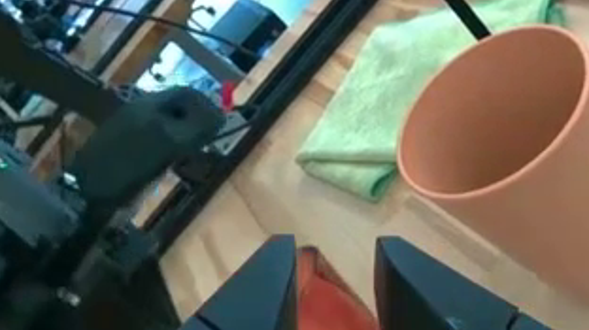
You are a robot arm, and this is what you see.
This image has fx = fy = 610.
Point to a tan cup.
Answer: (540, 168)
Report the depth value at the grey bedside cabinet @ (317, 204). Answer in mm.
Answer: This image doesn't seem to have a grey bedside cabinet in it.
